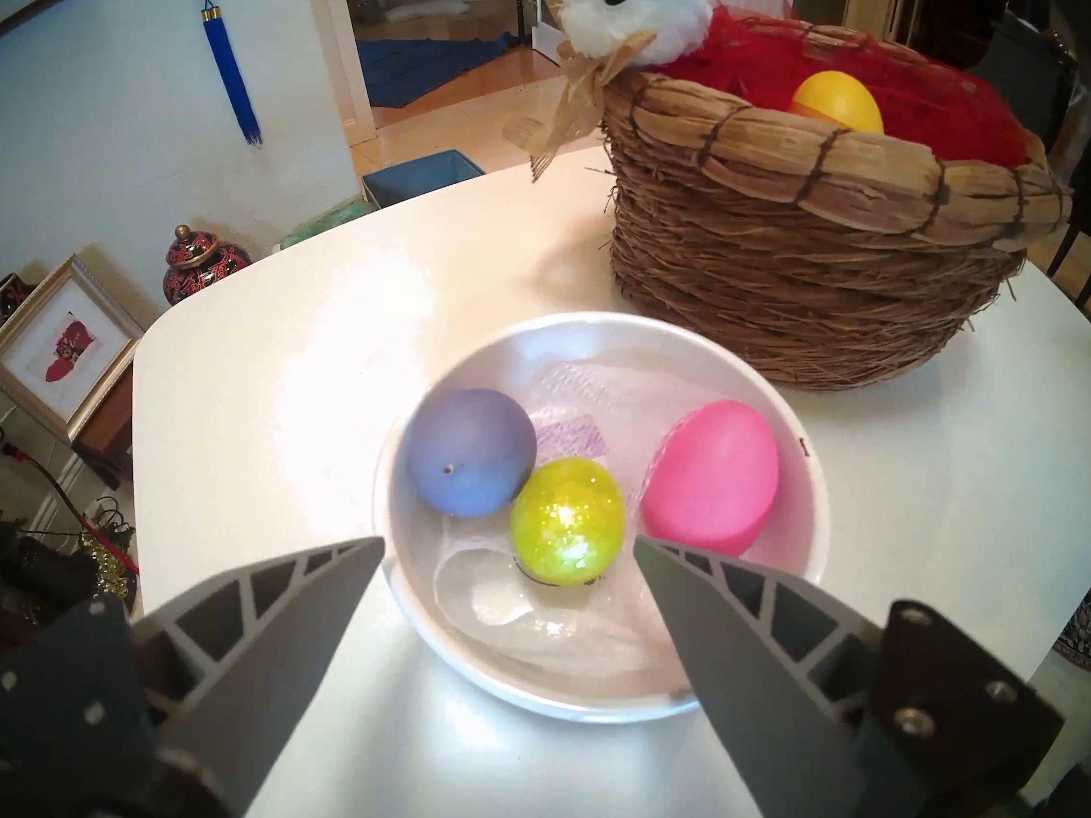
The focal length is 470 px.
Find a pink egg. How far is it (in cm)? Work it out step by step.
Position in the image: (709, 476)
Edge pixels: (654, 458), (778, 490)
Size in the image = sqrt((778 - 654)^2 + (490 - 458)^2) = 128 px
Physical size ≈ 3.8 cm
Depth = focal length * physical size / size in the image = 470 * 3.8 / 128 = 14.0 cm
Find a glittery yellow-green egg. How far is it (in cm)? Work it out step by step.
Position in the image: (566, 522)
Edge pixels: (567, 457), (567, 585)
Size in the image = 585 - 457 = 128 px
Physical size ≈ 3.8 cm
Depth = focal length * physical size / size in the image = 470 * 3.8 / 128 = 14.0 cm
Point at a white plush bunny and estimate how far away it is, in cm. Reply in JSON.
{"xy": [624, 11], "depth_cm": 15.2}
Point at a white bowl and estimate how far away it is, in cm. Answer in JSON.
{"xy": [558, 685], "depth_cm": 11.1}
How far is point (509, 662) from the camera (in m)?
0.120
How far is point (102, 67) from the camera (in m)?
0.750
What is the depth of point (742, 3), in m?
2.232
